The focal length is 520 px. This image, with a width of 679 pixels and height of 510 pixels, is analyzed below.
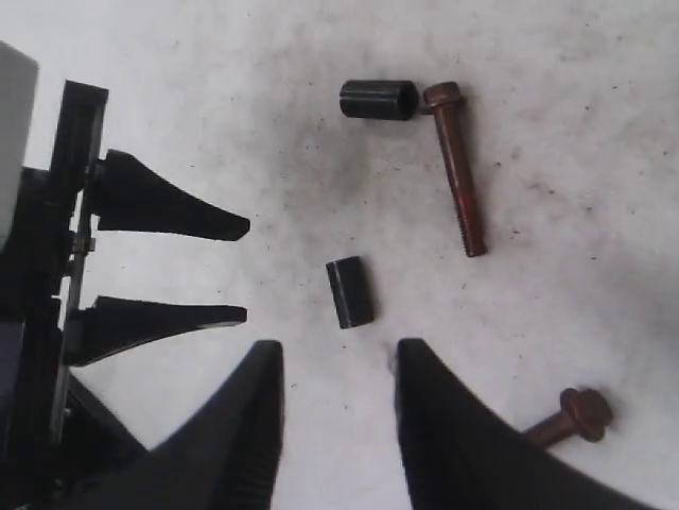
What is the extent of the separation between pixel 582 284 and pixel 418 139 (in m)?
0.093

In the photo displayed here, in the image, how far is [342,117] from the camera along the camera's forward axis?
0.265 m

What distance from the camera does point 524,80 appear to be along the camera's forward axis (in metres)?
0.208

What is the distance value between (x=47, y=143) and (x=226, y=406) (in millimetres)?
473

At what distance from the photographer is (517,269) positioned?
0.706 feet

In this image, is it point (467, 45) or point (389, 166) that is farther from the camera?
point (389, 166)

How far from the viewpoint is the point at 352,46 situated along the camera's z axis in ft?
0.846

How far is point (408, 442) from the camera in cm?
10.4

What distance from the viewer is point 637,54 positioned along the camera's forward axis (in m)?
0.183

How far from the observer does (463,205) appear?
0.718 feet

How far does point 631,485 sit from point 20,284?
23.7cm

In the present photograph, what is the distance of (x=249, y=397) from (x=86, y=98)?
0.192 meters

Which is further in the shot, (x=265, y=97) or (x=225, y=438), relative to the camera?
(x=265, y=97)

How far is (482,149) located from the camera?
220mm

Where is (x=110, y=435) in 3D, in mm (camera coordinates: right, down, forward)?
(-181, 160, 412)

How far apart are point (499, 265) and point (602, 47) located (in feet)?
0.297

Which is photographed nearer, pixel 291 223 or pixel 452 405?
pixel 452 405

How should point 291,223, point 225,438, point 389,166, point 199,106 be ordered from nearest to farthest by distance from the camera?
point 225,438
point 389,166
point 291,223
point 199,106

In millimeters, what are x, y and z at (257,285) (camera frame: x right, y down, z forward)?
(-51, 33, 315)

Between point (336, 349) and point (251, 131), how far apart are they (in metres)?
0.135

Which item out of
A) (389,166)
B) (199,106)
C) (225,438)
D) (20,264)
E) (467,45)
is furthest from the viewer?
(199,106)

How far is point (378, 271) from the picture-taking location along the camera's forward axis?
0.259m

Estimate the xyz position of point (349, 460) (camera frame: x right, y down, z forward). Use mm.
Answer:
(4, 122, 280)
